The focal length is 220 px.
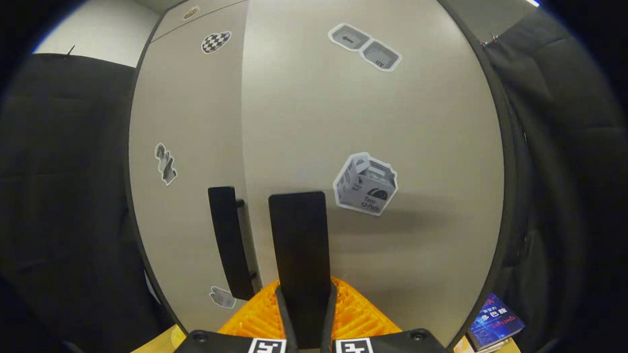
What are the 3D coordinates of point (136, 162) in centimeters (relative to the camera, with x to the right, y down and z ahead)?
(-19.0, -2.1, 17.5)

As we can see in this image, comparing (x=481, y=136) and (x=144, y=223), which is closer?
(x=481, y=136)

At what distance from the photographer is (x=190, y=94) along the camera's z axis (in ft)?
0.548

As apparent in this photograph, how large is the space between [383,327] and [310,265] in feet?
0.192

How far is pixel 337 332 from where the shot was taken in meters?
0.070

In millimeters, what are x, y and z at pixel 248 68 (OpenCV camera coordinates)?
(-52, -100, 149)

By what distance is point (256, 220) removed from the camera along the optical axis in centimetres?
15.4

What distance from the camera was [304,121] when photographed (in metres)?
0.145

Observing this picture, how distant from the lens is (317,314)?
11.1 cm

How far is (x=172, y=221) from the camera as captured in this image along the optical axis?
0.577 feet

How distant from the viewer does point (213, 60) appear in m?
0.161

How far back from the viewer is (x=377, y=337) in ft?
0.186

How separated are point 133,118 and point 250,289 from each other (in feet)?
0.788

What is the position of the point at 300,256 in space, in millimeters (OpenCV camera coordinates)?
(-8, 51, 115)

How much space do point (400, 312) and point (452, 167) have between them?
14.8 cm

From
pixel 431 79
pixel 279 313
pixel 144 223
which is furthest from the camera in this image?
pixel 144 223

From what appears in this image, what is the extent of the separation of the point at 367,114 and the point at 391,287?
152mm

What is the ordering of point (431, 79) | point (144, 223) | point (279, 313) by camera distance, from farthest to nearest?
point (144, 223)
point (431, 79)
point (279, 313)

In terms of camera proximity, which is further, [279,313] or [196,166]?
[196,166]

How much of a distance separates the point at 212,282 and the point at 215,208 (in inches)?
3.99

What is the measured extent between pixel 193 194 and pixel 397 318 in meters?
0.228

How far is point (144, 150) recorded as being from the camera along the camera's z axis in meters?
0.173
